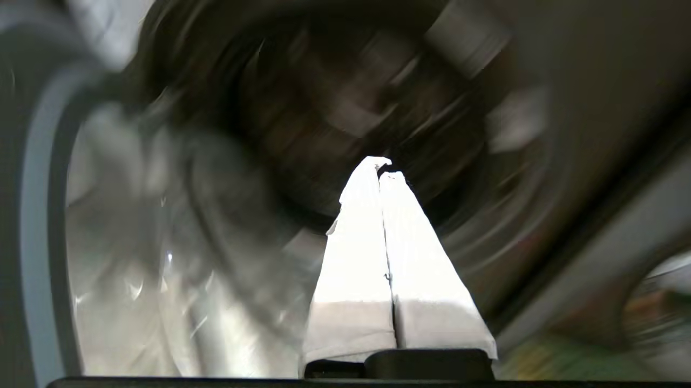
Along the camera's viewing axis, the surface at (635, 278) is 474 mm out.
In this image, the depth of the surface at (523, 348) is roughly 652 mm.
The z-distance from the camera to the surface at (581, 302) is 561 mm.
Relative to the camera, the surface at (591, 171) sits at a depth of 406 mm.
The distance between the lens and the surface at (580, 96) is 322 mm.
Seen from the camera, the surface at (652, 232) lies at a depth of 408 mm.
